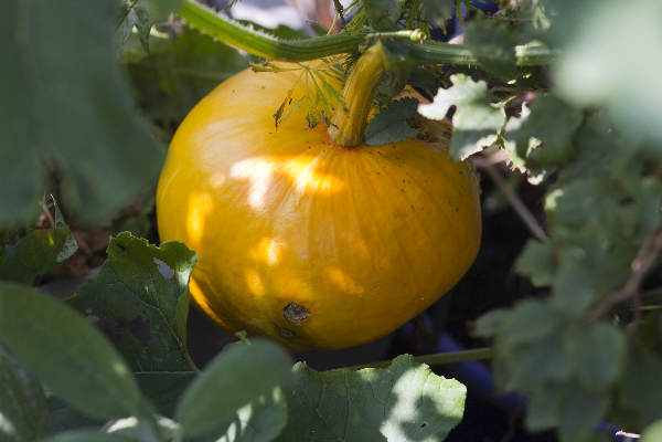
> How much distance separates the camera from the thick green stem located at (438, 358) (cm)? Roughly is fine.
87cm
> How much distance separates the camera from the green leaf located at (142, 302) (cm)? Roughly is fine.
85cm
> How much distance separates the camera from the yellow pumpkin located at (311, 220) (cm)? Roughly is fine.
84cm
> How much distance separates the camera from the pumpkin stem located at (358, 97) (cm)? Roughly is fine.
83cm
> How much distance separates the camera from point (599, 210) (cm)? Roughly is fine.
60cm
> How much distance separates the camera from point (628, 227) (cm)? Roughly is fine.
59cm
